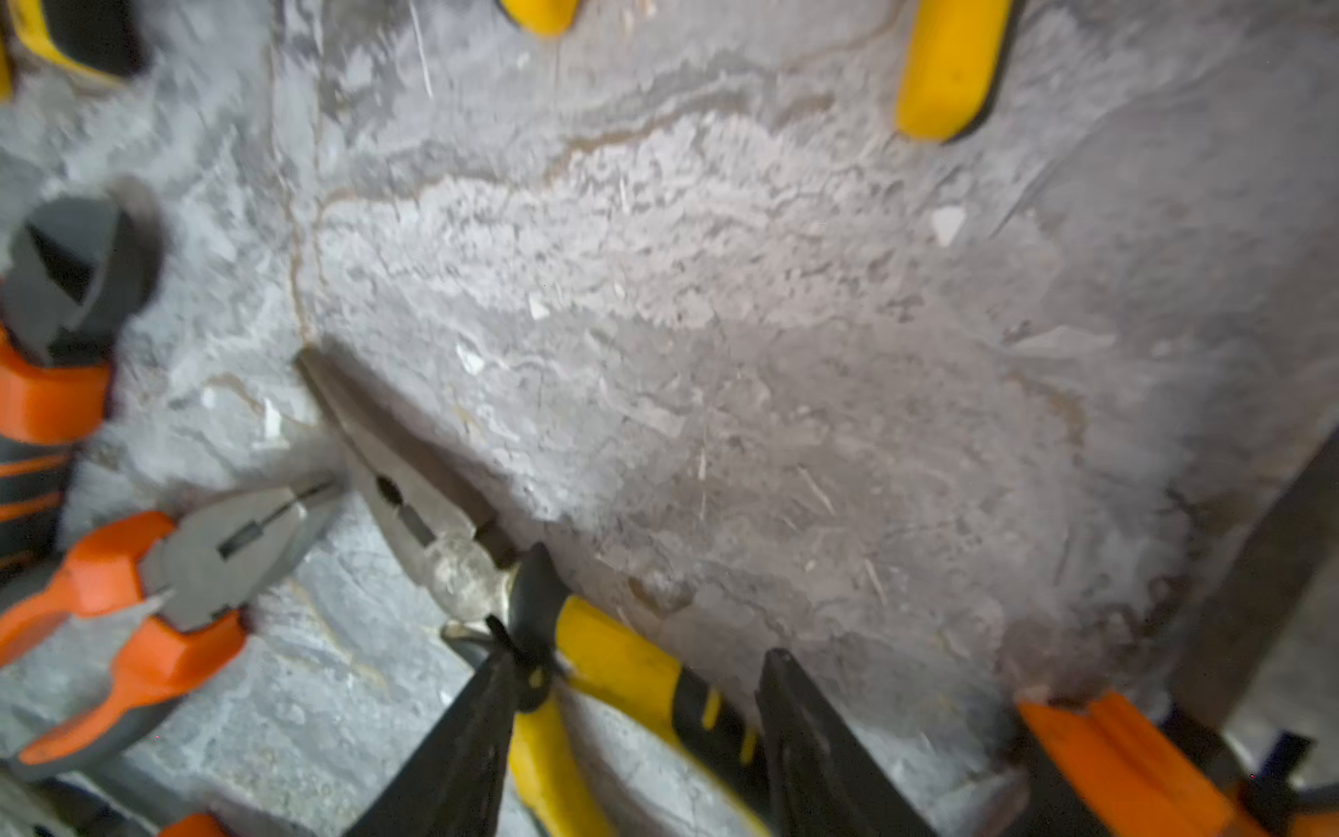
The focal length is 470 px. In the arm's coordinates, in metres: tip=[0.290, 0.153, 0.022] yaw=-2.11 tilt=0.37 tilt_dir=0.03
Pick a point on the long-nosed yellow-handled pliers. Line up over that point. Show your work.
Long-nosed yellow-handled pliers: pixel (434, 507)
Where the gripper would land: (647, 679)
Offset right in the image ≈ -0.047 m
Offset up in the image ≈ 0.030 m
Image right, in the arm's axes = (cos(yaw), sin(yaw)) = (cos(-2.11), sin(-2.11)) = (-0.513, -0.858)
Image up, in the arm's axes = (-sin(yaw), cos(yaw)) = (0.858, -0.513)
Move = offset right × image right + offset up × image up = -0.047 × (-0.513, -0.858) + 0.030 × (0.858, -0.513) = (0.050, 0.025) m
Goal = tip + move = (0.290, 0.153) + (0.050, 0.025) = (0.340, 0.178) m
Length of the move = √(0.050² + 0.025²) = 0.056 m
Already lined up (within 0.02 m)? 0.056 ≥ 0.02, so no
